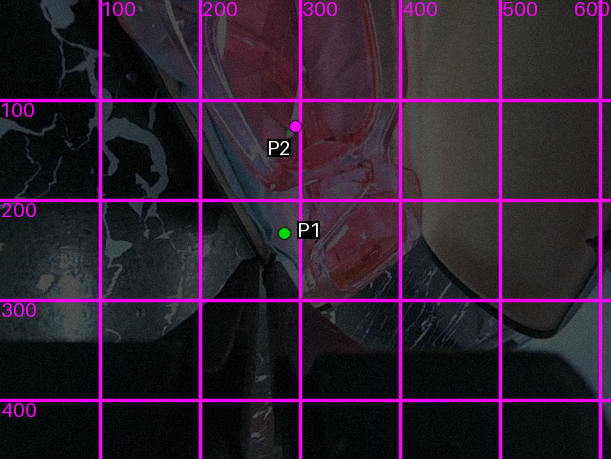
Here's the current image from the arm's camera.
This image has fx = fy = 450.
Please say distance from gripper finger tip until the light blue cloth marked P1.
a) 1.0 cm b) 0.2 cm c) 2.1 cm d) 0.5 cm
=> c
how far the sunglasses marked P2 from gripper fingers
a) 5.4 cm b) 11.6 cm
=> a
